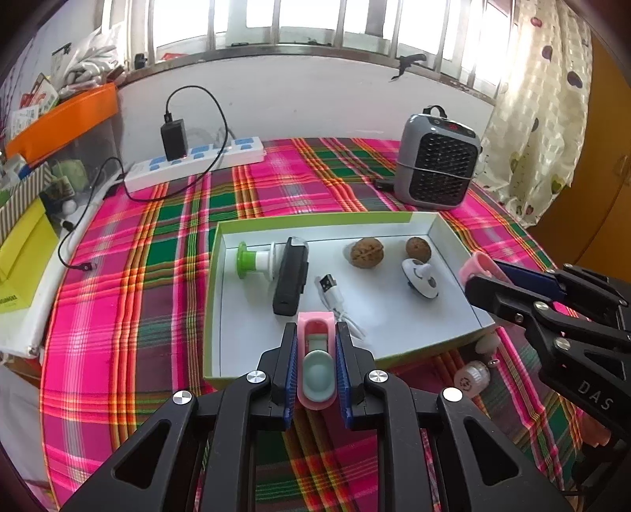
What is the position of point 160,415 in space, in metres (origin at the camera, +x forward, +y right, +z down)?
(0.054, -0.048, 0.046)

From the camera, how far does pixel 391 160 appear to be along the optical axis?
1.430ft

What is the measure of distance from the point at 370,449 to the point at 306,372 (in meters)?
0.093

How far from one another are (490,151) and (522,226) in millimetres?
422

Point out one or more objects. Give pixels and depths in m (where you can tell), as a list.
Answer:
- white USB cable (335, 299)
- white round gadget (420, 278): 0.201 m
- grey heater (436, 162): 0.260 m
- black charger (174, 140): 0.310 m

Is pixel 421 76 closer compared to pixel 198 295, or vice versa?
pixel 198 295

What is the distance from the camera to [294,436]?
13.3cm

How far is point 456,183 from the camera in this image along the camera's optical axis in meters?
0.277

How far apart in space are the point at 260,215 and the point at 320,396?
0.746 ft

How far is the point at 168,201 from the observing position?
0.974 feet

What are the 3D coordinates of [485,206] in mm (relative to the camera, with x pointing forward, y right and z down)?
(365, 320, -117)

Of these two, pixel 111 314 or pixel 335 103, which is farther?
pixel 335 103

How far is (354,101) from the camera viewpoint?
1.540 ft

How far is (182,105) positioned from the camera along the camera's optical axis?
38.0 centimetres

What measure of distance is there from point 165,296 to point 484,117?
90.2cm

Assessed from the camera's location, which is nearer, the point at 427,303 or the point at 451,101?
the point at 427,303

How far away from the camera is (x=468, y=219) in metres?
0.317

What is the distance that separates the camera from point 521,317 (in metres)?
0.084
